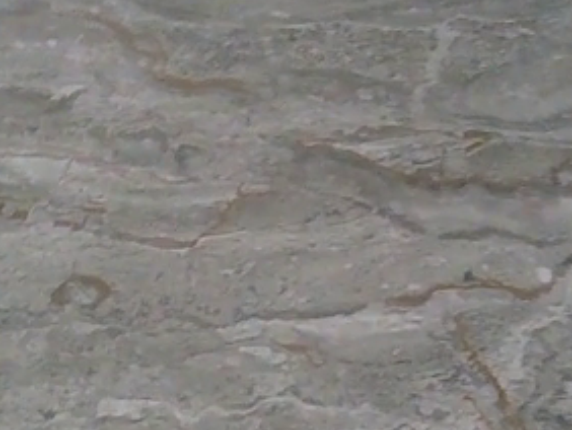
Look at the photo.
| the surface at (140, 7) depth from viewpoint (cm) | 29 |
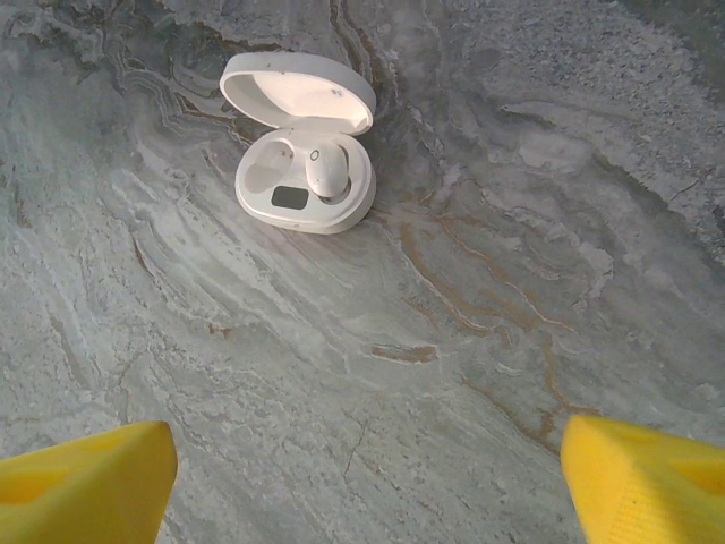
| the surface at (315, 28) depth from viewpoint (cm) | 21 |
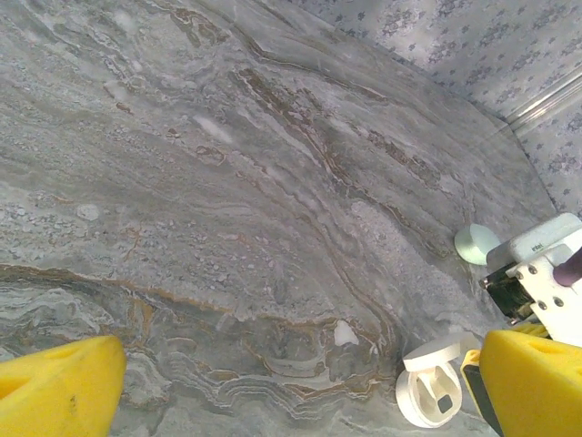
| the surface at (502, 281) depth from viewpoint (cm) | 16 |
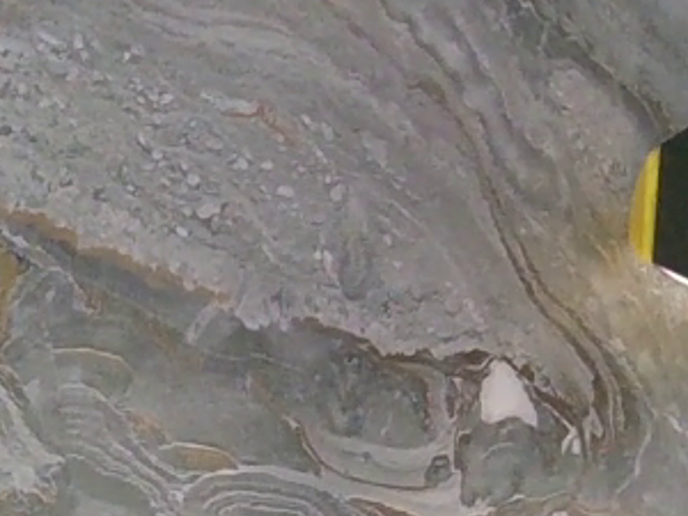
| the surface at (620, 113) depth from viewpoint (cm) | 32 |
